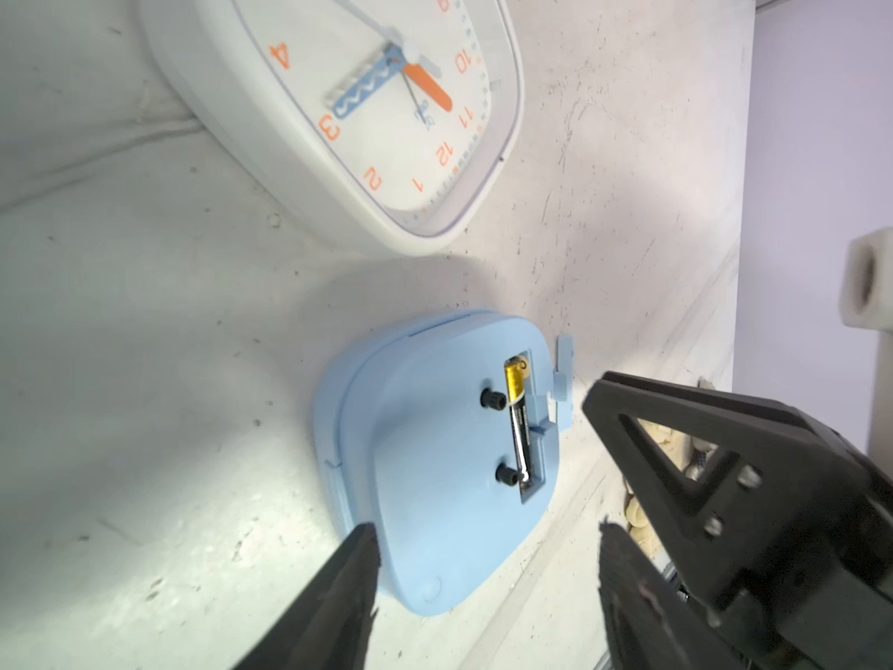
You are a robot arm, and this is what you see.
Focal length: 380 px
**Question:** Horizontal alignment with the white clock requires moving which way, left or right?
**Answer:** Left, I think.

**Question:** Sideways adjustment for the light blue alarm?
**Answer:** My estimate is 0.023 m left.

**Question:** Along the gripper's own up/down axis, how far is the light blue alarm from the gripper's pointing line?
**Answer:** Go 0.007 m up.

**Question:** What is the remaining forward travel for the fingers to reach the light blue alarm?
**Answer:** 0.026 m along the approach axis.

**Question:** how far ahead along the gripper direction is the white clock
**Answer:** Approx. 0.054 m.

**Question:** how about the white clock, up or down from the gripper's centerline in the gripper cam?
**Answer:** It has to go up to point at the white clock.

